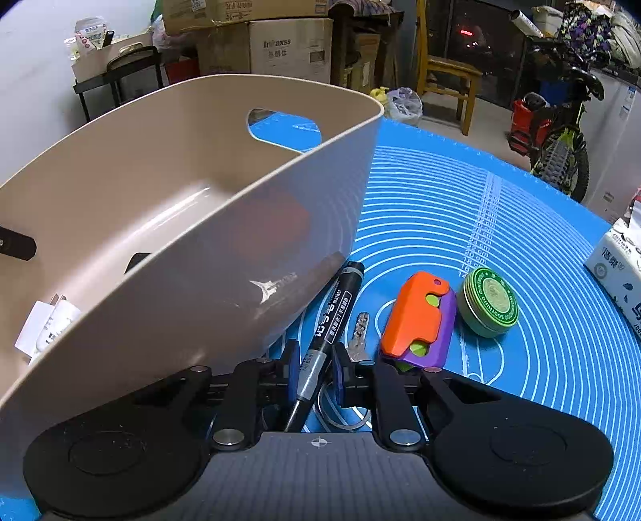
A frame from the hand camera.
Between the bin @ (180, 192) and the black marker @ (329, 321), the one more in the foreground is the black marker.
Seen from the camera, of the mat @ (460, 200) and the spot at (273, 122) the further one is the spot at (273, 122).
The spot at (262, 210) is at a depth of 4 inches.
